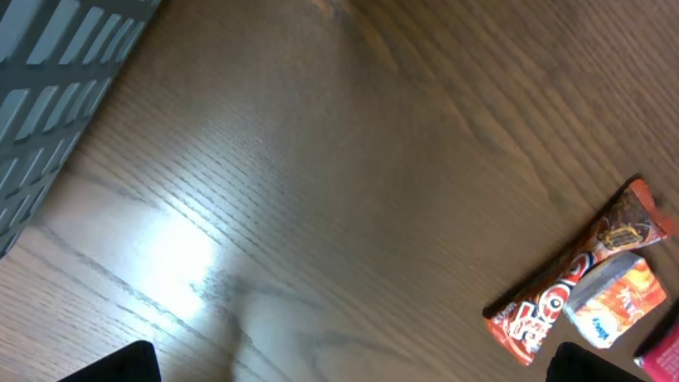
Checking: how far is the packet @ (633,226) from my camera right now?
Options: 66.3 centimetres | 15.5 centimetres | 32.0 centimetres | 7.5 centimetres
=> 32.0 centimetres
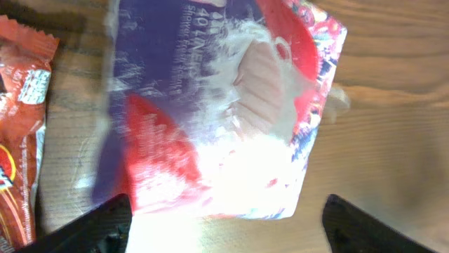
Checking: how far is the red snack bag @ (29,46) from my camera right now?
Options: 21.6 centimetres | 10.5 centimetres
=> 10.5 centimetres
